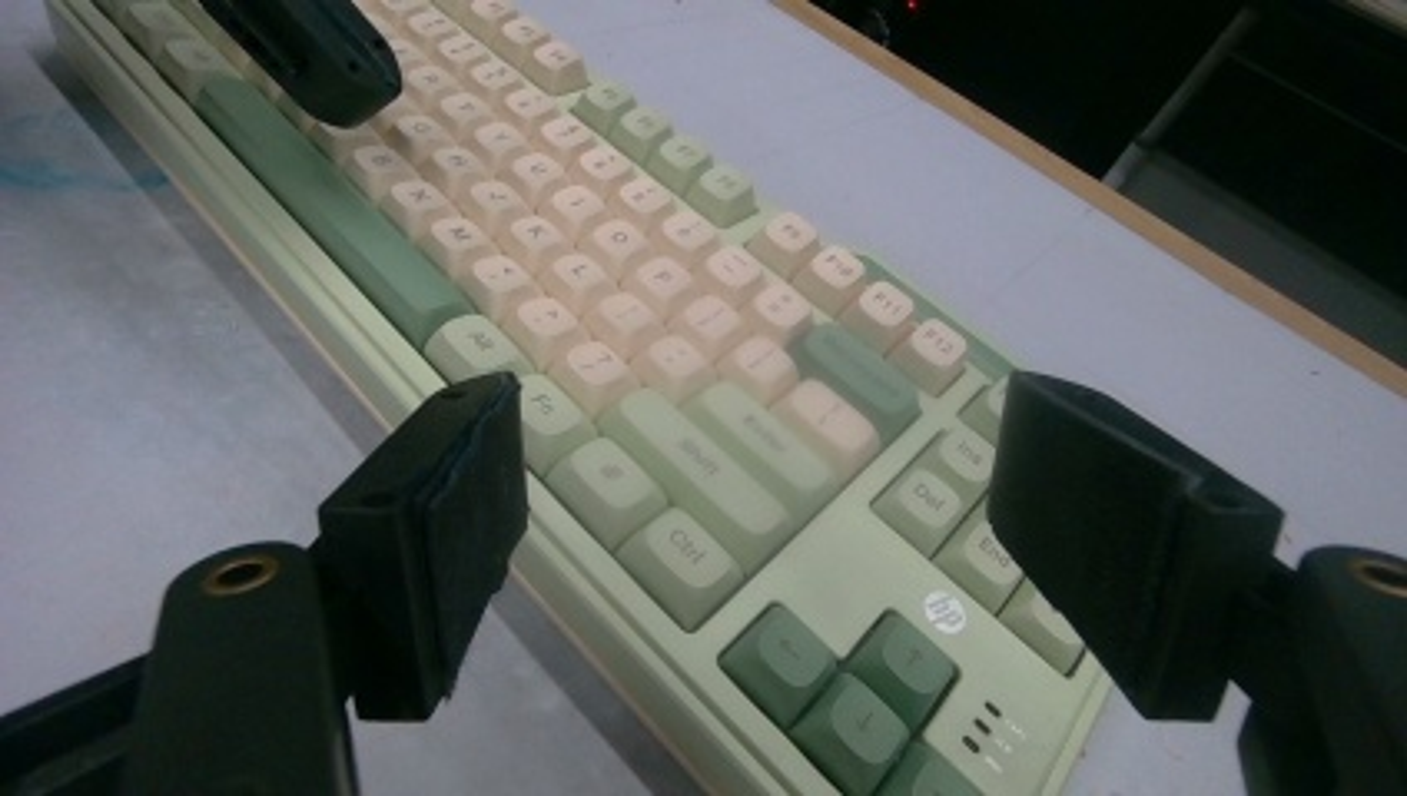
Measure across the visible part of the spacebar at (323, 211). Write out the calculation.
True size: about 1.6 cm
Edges: (307, 228), (349, 186)
Size in pixels = sqrt((349 - 307)^2 + (228 - 186)^2) = 59 px
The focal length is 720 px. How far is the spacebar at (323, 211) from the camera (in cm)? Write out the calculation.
Distance = focal length * true size / size in pixels = 720 * 1.6 / 59 = 19.5 cm
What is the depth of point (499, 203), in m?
0.207
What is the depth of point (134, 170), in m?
0.219
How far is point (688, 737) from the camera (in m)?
0.142
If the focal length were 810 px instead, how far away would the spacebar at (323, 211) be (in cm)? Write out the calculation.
Distance = focal length * true size / size in pixels = 810 * 1.6 / 59 = 22.0 cm
